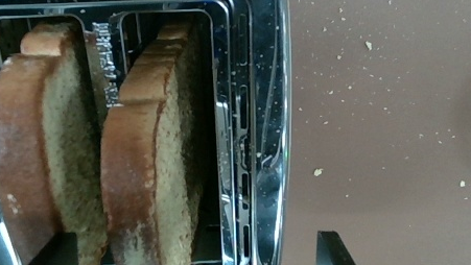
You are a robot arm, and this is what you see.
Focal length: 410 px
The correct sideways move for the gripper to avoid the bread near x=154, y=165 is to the right.
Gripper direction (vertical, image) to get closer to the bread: up.
